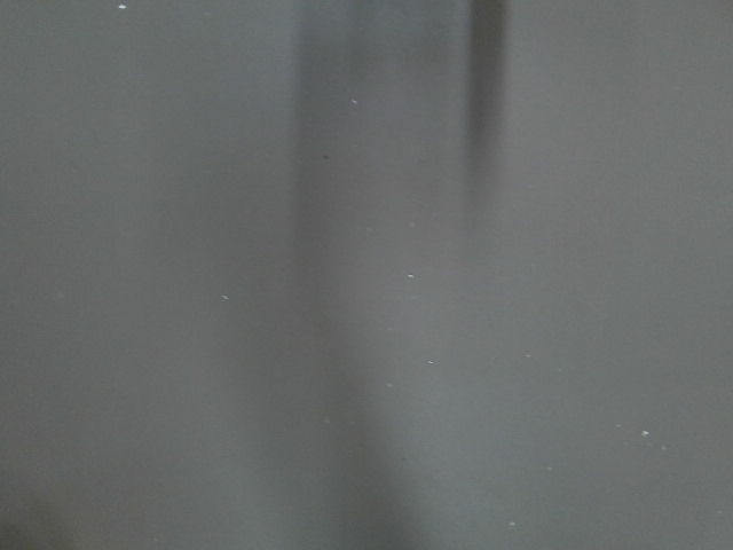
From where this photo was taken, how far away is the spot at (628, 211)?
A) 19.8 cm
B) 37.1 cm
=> B) 37.1 cm
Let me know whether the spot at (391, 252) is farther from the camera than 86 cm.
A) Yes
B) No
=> B) No
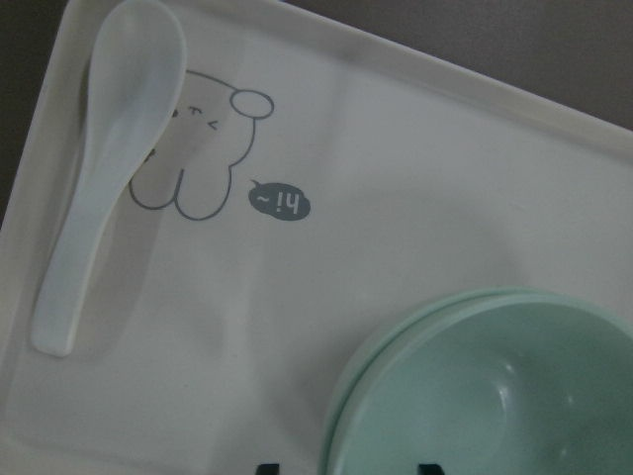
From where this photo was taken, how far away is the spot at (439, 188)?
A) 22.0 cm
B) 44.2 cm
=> A) 22.0 cm
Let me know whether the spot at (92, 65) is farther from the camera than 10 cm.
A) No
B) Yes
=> B) Yes
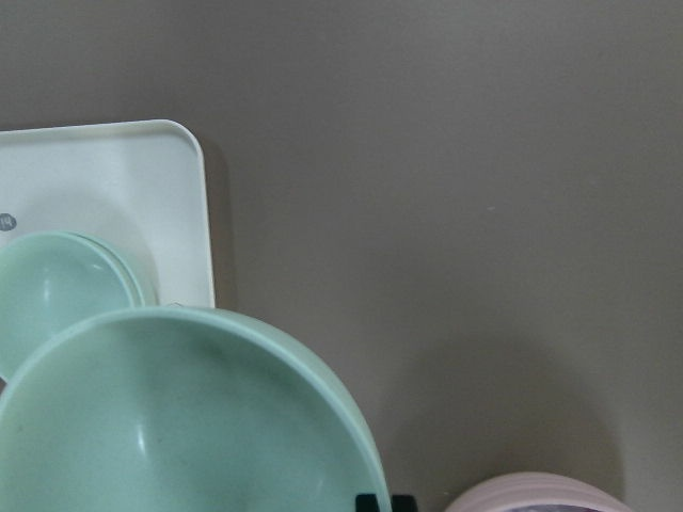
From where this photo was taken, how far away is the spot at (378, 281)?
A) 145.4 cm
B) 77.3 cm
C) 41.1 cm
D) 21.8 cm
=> C) 41.1 cm
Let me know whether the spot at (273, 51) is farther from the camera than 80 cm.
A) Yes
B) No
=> B) No
